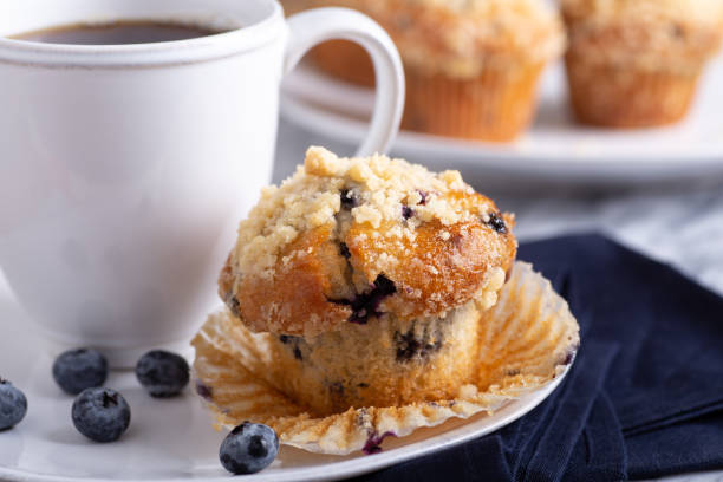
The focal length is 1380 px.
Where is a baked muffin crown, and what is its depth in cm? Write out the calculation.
Position in the image: (364, 247)
Opposite edges: (225, 268), (513, 223)
Size in the image = √((513 − 225)² + (268 − 223)²) = 291 px
Actual size ≈ 7.4 cm
Depth = focal length × actual size / size in the image = 1380 × 7.4 / 291 = 35.1 cm
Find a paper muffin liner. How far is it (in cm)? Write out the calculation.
Position in the image: (496, 383)
Opposite edges: (206, 401), (578, 344)
Size in the image = √((578 − 206)² + (401 − 344)²) = 376 px
Actual size ≈ 10.2 cm
Depth = focal length × actual size / size in the image = 1380 × 10.2 / 376 = 37.4 cm
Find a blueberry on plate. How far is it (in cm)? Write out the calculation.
Position in the image: (101, 414)
Opposite edges: (73, 402), (126, 425)
Size in the image = √((126 − 73)² + (425 − 402)²) = 58 px
Actual size ≈ 1.5 cm
Depth = focal length × actual size / size in the image = 1380 × 1.5 / 58 = 35.7 cm
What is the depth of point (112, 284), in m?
0.392
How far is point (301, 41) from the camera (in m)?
0.408
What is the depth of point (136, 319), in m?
0.402
